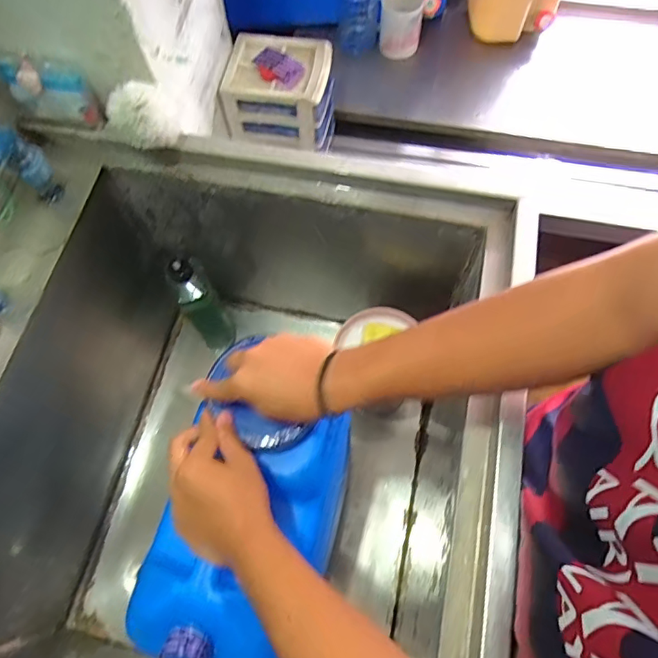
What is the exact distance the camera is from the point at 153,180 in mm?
666

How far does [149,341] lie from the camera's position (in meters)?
0.88

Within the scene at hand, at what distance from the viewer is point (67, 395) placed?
89.2 centimetres

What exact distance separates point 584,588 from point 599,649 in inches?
1.34

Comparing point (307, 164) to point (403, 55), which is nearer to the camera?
point (307, 164)

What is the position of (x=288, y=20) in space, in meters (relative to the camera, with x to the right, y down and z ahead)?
(-0.083, -0.636, 1.026)

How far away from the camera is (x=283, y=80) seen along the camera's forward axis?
778 mm

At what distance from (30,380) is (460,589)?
769mm

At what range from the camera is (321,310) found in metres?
0.96

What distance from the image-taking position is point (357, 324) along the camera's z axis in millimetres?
775

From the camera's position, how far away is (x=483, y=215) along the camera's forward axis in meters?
0.61

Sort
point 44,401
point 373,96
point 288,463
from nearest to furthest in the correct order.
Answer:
point 288,463 < point 44,401 < point 373,96

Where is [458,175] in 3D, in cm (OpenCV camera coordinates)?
(23.7, -28.2, 91.3)

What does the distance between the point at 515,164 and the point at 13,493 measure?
105.8cm

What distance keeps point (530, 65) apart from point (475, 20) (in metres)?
0.84

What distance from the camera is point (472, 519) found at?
478mm

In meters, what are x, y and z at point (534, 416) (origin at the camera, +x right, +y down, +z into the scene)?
(0.230, 0.098, 0.557)

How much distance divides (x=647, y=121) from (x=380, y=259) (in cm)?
82.0

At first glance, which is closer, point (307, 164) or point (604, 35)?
point (307, 164)

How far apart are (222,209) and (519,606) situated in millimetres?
585

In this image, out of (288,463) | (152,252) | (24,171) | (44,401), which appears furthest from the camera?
(44,401)

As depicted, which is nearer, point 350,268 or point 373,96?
point 350,268

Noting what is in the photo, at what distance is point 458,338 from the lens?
1.263 ft
